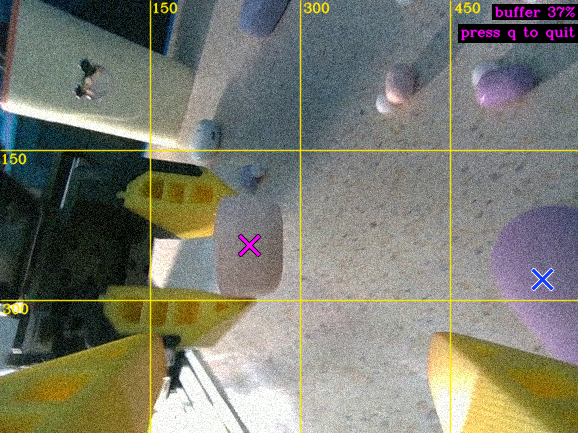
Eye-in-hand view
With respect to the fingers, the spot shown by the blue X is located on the right.
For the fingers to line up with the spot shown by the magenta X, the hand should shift 18 mm left.
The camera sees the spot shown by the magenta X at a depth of 140 mm.
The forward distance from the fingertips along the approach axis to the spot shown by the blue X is 28 mm.
